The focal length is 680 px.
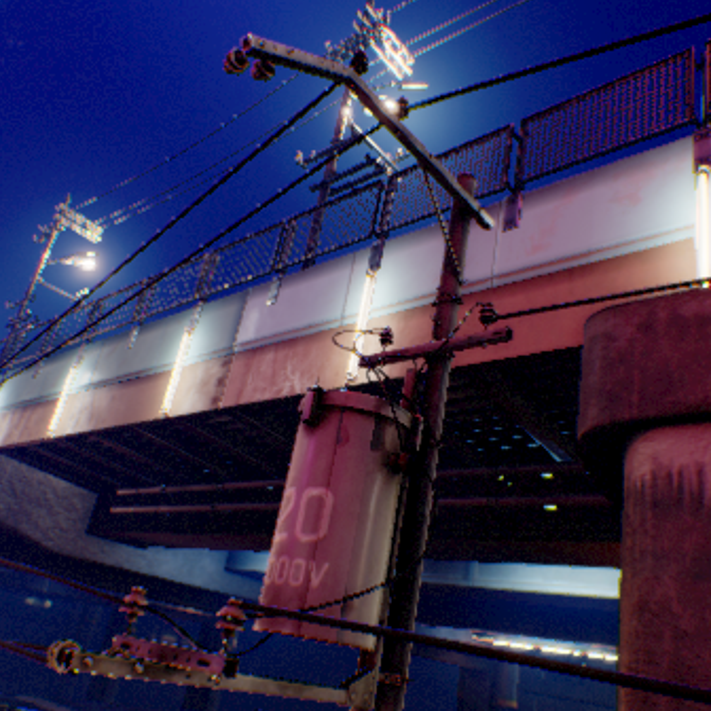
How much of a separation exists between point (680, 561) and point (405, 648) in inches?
95.1

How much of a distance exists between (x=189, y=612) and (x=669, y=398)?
54.1 meters

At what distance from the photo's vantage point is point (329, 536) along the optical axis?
4.25 metres

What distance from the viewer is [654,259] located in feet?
25.3

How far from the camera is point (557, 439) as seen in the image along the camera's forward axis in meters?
10.6

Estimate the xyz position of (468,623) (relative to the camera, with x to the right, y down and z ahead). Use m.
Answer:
(5.03, 11.86, 29.22)

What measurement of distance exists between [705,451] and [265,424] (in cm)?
878

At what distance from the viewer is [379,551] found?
14.3ft

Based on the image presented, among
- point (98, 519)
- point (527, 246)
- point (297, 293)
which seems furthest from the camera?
point (98, 519)

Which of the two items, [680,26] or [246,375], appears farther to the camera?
[246,375]

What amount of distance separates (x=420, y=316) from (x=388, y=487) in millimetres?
5609

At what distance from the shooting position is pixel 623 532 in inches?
235

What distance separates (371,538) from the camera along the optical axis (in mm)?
4336

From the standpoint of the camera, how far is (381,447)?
4.56 m

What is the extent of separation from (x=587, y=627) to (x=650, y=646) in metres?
23.1

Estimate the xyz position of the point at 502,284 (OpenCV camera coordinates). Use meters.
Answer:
(1.98, -0.93, 9.08)

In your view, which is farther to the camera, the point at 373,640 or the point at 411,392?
the point at 411,392

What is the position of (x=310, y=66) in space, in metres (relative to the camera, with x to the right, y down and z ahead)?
(-0.32, -2.04, 4.94)

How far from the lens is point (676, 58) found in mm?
8572

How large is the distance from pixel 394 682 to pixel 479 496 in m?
7.10

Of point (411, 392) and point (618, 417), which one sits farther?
point (618, 417)

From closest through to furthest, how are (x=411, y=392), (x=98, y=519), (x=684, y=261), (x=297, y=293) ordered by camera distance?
(x=411, y=392) < (x=684, y=261) < (x=297, y=293) < (x=98, y=519)

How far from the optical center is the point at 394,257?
1084 centimetres
